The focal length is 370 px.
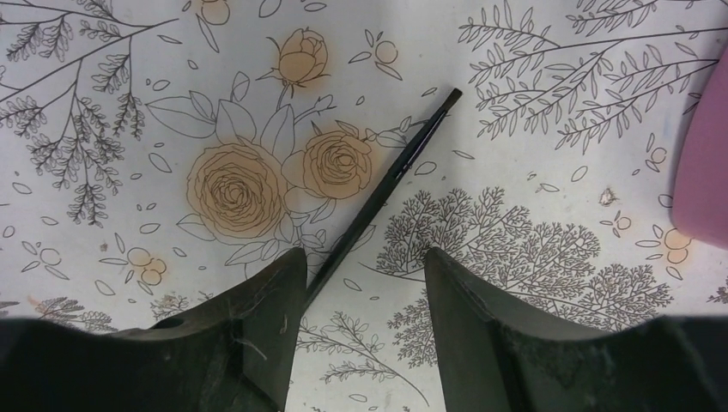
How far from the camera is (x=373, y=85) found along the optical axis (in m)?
0.133

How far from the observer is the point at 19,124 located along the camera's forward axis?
0.449ft

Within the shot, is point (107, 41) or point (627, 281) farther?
point (627, 281)

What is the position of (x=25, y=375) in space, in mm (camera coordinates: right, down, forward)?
(-30, 15, 32)

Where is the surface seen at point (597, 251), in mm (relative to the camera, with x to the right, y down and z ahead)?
(95, 17, 152)

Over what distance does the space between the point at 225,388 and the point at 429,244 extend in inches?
3.94

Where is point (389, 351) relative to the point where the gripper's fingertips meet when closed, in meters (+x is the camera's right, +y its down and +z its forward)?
(0.011, 0.045, 0.017)

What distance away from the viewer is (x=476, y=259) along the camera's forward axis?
15.3 centimetres

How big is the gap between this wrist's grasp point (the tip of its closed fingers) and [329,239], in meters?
0.016

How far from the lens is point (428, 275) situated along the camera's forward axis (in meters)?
0.141

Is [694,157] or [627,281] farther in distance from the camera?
[627,281]

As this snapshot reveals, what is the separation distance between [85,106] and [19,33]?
3.0 centimetres

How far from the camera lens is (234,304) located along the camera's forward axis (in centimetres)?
8.8

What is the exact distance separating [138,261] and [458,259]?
0.434ft

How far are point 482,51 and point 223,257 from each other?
127 mm

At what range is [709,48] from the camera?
0.129 meters

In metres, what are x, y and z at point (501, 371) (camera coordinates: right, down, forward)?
(0.024, 0.028, 0.065)

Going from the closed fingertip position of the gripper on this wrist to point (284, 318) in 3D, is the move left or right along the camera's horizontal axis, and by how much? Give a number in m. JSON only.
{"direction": "left", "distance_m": 0.024}

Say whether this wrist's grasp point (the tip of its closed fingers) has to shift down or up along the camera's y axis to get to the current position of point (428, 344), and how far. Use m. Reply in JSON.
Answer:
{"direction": "down", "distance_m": 0.042}

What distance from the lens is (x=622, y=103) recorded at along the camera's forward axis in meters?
0.135

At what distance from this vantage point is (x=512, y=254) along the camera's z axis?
0.500 feet

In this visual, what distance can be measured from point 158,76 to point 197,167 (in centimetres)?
3.5

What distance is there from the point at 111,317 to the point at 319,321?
0.300 ft

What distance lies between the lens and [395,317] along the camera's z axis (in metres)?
0.161

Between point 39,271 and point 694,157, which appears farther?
point 39,271
